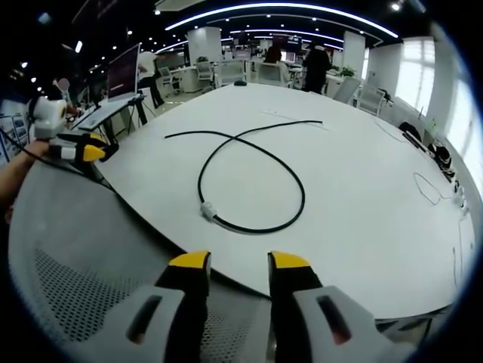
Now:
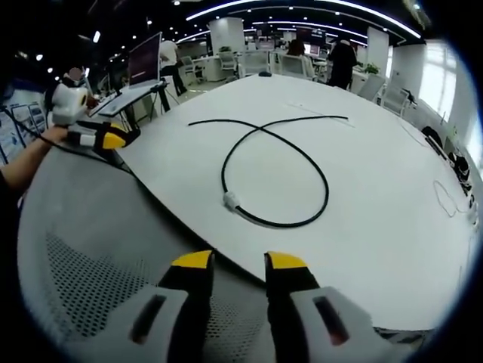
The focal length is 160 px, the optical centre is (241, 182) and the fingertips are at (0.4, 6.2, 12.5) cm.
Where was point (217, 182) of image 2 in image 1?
[194, 193]
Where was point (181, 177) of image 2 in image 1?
[159, 190]
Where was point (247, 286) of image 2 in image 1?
[231, 292]
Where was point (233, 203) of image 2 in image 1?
[210, 213]
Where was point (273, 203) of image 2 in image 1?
[249, 210]
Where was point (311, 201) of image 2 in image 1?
[286, 206]
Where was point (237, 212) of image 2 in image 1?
[215, 221]
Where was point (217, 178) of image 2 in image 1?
[194, 189]
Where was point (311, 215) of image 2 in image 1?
[288, 219]
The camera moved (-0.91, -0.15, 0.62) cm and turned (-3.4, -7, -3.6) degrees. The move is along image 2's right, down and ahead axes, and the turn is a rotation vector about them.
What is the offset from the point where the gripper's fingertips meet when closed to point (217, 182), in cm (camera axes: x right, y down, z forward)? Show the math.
In image 1: (194, 193)
Lens distortion: small
With the camera's turn undone = (194, 193) rotated by (3.4, 7, 3.6) degrees = (214, 181)
Shift in x = 214 - 217 = -3 px, too small to triangulate
Depth by eye ≈ 31.8 cm
Right of the camera = (x - centre x) * depth / focal length = (217 - 241) * 31.8 / 160 = -4.8 cm
Down from the camera = (y - centre y) * depth / focal length = (182 - 182) * 31.8 / 160 = 0.0 cm
From the fingertips = (right, down, depth) - fingertips = (-4.8, 0.0, 31.8) - (0.4, 6.2, 12.5) = (-5.2, -6.2, 19.3) cm
Between the fingers? no
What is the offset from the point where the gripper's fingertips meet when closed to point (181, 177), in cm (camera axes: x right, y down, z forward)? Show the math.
In image 1: (159, 190)
Lens distortion: small
With the camera's turn undone = (159, 190) rotated by (3.4, 7, 3.6) degrees = (182, 176)
Shift in x = 182 - 181 = 1 px, too small to triangulate
Depth by eye ≈ 33.6 cm
Right of the camera ≈ -13.3 cm
Down from the camera ≈ -1.3 cm
From the fingertips = (right, down, depth) - fingertips = (-13.3, -1.3, 33.6) - (0.4, 6.2, 12.5) = (-13.7, -7.5, 21.1) cm
Between the fingers? no
